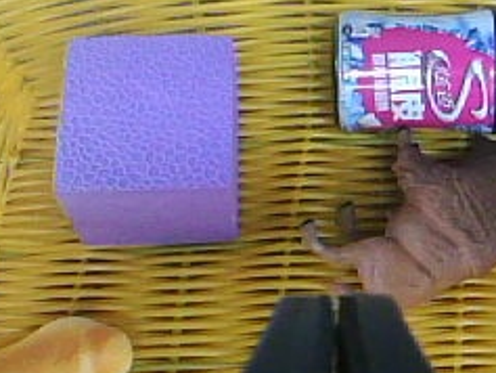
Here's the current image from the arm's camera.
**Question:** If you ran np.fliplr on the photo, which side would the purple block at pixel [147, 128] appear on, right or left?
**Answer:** right

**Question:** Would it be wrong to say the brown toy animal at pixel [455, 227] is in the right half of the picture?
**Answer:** no

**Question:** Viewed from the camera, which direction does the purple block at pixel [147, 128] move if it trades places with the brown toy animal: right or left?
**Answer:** right

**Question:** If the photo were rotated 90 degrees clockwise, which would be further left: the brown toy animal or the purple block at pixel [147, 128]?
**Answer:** the brown toy animal

